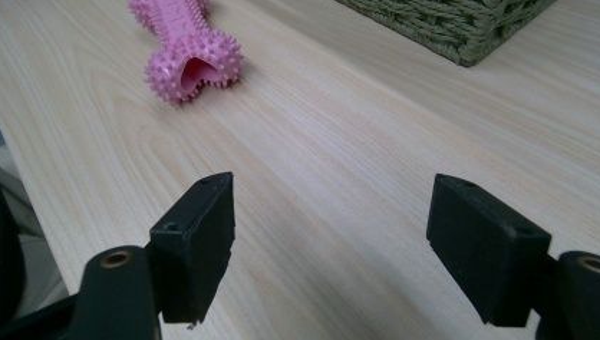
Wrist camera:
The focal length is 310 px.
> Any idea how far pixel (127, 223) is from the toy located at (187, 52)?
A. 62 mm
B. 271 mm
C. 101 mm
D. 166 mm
C.
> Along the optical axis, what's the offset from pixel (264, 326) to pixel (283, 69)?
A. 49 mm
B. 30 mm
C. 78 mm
C.
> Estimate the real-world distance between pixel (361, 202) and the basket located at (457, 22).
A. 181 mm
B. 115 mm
B.
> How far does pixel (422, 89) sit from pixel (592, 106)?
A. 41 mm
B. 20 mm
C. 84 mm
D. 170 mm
C.
